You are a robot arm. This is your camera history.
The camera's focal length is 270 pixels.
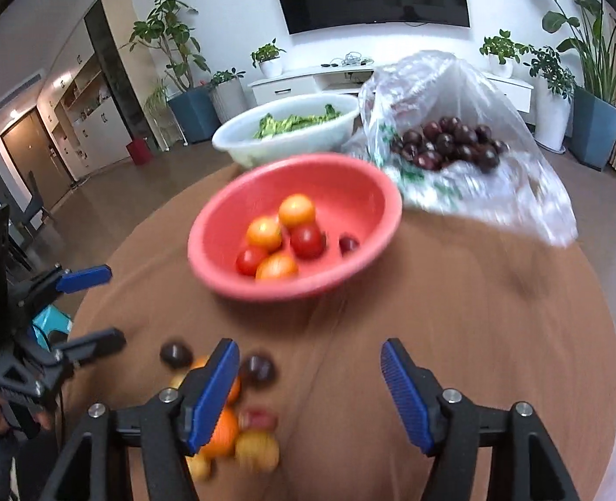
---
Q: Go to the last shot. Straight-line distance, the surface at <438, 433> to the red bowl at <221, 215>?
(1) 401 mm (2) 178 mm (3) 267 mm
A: (3) 267 mm
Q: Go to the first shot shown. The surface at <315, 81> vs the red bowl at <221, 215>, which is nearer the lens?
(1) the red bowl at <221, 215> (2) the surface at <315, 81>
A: (1) the red bowl at <221, 215>
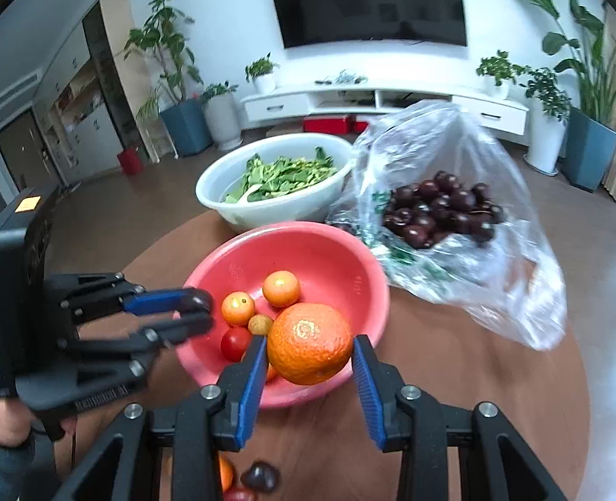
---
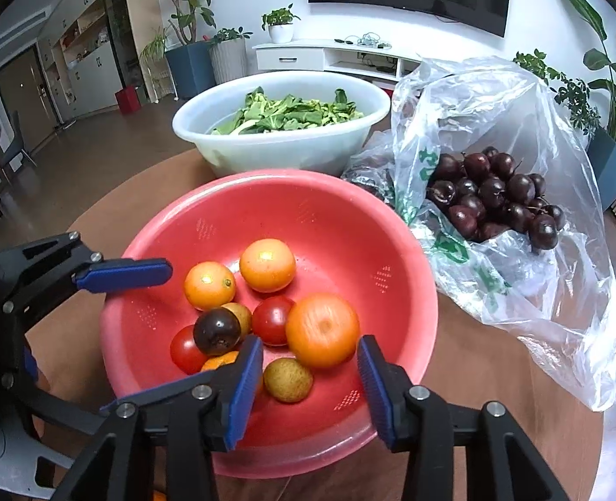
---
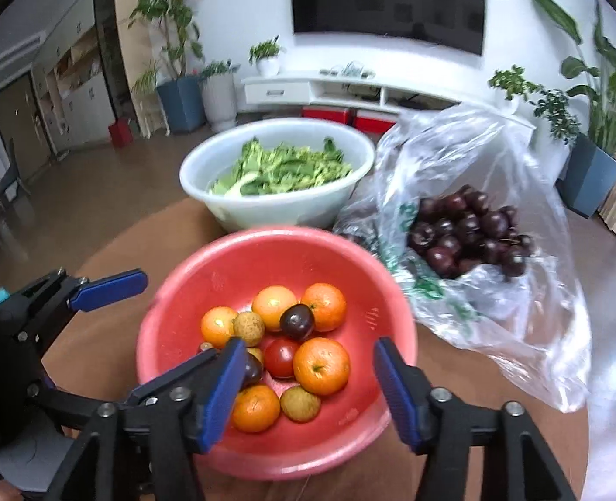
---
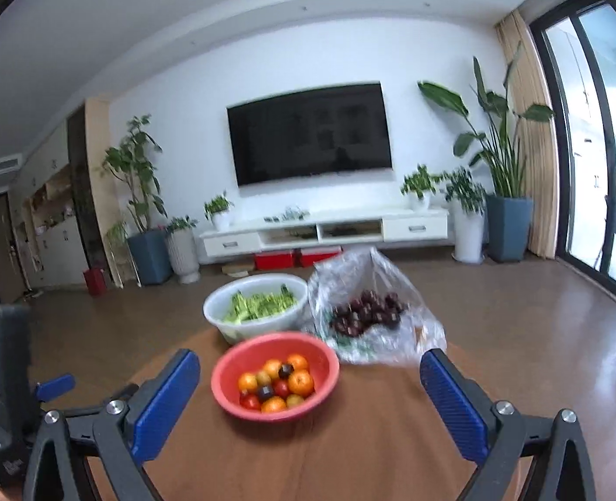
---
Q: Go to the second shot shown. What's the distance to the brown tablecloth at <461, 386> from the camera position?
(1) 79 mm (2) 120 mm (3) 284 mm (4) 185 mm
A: (4) 185 mm
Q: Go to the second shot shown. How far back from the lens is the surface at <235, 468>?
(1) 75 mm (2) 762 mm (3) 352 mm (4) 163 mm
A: (4) 163 mm
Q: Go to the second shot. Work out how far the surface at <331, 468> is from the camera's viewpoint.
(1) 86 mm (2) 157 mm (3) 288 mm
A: (2) 157 mm
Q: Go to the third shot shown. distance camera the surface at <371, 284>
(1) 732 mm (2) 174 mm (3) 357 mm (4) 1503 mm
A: (2) 174 mm
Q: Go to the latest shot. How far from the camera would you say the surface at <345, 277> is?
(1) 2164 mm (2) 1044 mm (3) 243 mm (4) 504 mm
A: (4) 504 mm
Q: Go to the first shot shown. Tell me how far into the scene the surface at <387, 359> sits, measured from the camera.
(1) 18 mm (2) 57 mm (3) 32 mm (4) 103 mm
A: (4) 103 mm
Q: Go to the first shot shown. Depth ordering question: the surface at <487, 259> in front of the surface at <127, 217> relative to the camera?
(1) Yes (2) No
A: (1) Yes
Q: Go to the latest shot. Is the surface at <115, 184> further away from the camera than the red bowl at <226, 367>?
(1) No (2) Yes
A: (2) Yes
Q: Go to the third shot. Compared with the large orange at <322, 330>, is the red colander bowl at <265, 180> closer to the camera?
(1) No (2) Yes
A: (1) No
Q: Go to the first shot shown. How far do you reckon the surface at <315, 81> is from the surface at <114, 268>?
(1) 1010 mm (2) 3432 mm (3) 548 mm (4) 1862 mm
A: (4) 1862 mm
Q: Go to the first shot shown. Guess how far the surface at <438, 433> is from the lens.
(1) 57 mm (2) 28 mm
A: (1) 57 mm
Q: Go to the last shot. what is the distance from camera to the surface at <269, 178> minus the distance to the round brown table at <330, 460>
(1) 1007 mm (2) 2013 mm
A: (2) 2013 mm
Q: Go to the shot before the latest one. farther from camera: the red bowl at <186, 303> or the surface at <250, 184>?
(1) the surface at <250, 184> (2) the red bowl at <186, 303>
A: (1) the surface at <250, 184>
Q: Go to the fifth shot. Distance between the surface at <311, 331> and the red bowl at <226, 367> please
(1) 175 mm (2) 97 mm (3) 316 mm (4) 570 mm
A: (1) 175 mm
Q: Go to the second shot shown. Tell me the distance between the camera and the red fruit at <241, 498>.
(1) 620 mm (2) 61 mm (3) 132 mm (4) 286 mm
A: (3) 132 mm
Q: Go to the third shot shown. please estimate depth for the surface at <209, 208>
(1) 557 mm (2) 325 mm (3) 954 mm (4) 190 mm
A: (4) 190 mm
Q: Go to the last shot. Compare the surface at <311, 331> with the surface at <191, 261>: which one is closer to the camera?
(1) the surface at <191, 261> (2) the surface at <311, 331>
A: (2) the surface at <311, 331>
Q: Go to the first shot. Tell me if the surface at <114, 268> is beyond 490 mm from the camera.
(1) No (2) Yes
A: (1) No
